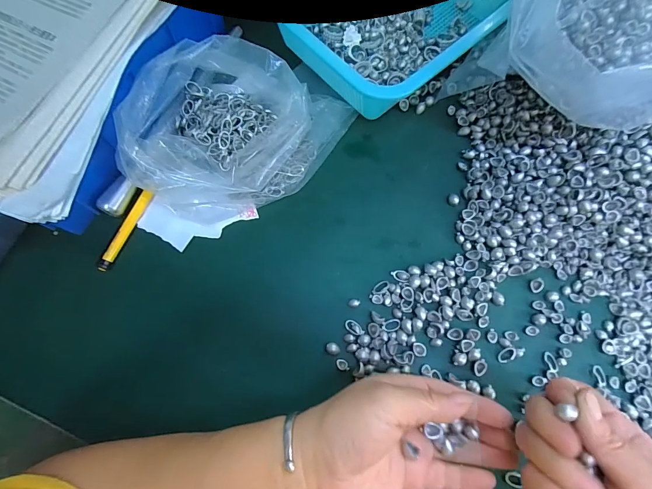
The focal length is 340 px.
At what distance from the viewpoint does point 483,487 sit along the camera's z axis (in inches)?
8.80

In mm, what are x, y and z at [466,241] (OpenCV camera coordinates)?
(131, -3, 316)

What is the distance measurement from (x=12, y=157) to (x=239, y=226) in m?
0.159

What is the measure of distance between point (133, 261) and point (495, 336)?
0.321 meters

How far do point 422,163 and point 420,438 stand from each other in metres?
0.243

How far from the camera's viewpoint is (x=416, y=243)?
317mm

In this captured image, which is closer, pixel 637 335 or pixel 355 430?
pixel 355 430

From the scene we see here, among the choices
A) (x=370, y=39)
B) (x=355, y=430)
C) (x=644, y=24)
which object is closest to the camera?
(x=355, y=430)

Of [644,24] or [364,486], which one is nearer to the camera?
[364,486]

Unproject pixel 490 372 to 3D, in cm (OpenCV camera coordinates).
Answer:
(13.7, 10.6, 28.2)

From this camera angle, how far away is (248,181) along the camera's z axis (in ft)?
0.988

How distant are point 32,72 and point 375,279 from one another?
28.4cm

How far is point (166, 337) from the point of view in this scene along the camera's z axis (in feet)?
0.982

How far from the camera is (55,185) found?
8.23 inches

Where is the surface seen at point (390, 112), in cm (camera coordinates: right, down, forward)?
(6.8, -13.8, 35.6)

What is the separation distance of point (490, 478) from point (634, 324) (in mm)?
192

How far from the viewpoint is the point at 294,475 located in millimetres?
197

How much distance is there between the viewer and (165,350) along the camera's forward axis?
0.296 m

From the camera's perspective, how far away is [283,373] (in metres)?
0.291

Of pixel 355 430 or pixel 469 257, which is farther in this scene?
pixel 469 257

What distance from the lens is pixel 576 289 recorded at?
0.306 meters

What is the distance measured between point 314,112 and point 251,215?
0.123 m

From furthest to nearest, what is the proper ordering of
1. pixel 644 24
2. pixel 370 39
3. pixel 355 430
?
pixel 370 39
pixel 644 24
pixel 355 430
